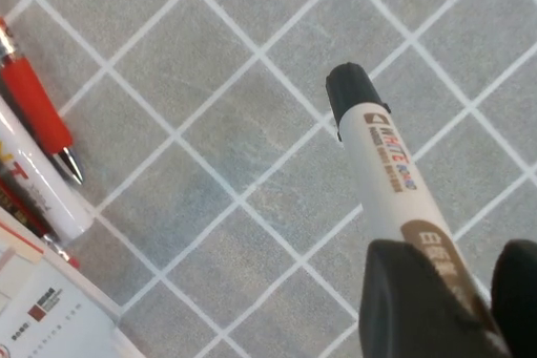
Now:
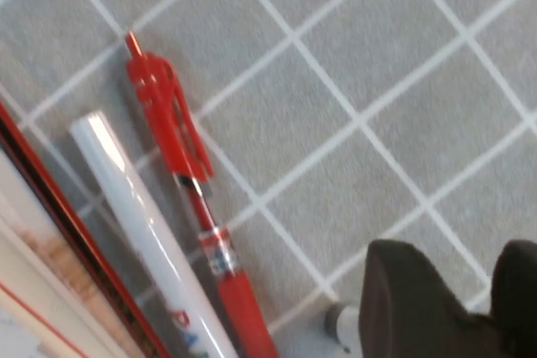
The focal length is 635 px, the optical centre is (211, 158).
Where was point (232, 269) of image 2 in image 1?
[10, 54]
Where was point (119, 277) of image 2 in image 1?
out of view
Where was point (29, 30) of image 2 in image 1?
out of view
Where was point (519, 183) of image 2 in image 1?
out of view
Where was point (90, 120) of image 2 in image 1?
out of view
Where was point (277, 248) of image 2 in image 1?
[58, 36]
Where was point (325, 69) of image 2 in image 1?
out of view
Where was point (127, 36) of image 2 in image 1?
out of view
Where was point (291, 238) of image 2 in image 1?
[69, 25]
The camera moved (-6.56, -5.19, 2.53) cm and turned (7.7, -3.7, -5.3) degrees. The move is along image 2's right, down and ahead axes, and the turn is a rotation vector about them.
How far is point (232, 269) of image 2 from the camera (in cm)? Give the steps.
Match in image 1: (10, 54)
Lens distortion: small
With the camera's turn undone = (10, 54) rotated by (-7.7, 3.7, 5.3) degrees = (63, 126)
Disparity in x = 63 - 232 = -169 px
Pixels from centre = 63 - 211 = -148 px
Depth = (focal length * move right - pixels from centre * move ahead) / disparity = (635 * (-6.56) - (-148) * 2.53) / (-169) = (-4165.6 - (-374.44)) / (-169) = -3791.16 / (-169) = 22.4 cm
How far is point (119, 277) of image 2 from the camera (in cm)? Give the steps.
Match in image 1: out of view, so can't triangulate
Depth by eye ~ 23.9 cm
